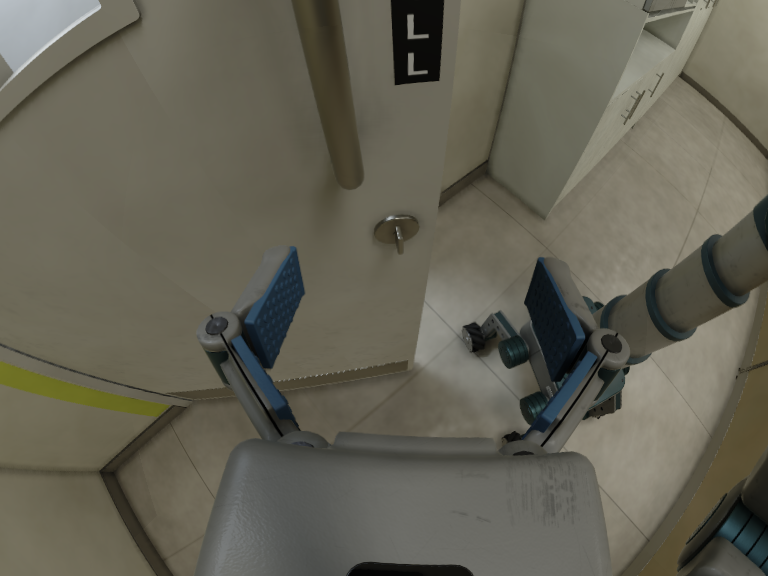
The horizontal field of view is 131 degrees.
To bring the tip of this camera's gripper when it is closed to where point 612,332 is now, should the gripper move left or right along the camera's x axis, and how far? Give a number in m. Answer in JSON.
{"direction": "right", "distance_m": 0.060}

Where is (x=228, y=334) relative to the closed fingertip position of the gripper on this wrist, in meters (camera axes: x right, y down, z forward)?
(-0.060, 0.020, -0.043)

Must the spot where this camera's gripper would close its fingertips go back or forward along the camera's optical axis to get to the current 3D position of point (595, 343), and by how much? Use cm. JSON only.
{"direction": "back", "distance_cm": 4.9}

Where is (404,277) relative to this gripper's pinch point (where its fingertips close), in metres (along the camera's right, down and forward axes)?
(0.015, -0.009, 0.327)

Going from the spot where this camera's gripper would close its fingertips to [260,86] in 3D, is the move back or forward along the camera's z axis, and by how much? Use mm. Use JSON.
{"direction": "forward", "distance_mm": 34}

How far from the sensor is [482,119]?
1.203m

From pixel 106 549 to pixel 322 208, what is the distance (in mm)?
1574

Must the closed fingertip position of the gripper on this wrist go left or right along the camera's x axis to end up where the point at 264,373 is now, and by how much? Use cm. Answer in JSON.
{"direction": "left", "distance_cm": 4.5}

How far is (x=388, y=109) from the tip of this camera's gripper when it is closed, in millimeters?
136

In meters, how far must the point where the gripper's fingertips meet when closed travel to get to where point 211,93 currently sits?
0.167

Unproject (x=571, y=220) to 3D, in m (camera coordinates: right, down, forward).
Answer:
(0.930, -0.335, 1.468)

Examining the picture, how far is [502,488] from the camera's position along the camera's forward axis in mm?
47

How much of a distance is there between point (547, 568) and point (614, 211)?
1.943 metres

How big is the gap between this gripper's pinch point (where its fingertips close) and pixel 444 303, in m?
1.227

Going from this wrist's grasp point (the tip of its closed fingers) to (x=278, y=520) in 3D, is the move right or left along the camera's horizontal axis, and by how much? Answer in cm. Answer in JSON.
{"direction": "left", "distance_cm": 3.0}

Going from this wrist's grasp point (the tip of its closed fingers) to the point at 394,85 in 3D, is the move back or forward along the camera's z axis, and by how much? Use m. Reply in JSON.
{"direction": "forward", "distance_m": 0.053}

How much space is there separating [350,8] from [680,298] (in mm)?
594

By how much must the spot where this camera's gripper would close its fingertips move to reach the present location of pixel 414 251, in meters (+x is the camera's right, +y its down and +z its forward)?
(0.023, -0.038, 0.264)

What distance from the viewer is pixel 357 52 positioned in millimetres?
162

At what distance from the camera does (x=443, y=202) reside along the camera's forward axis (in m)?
1.517
